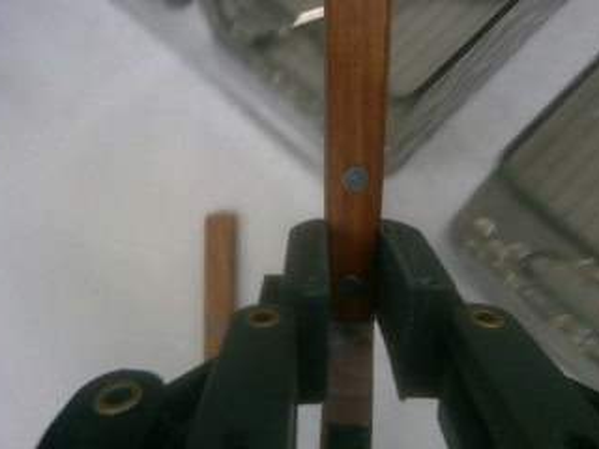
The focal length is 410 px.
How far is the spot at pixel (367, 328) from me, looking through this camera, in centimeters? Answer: 9.3 centimeters
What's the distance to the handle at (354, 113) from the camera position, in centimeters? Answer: 8.1 centimeters
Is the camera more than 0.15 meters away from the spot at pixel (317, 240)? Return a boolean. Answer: false
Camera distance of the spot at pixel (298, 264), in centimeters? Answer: 7.8 centimeters
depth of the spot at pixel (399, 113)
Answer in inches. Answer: 6.2 inches
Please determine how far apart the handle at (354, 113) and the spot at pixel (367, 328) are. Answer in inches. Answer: 1.9 inches
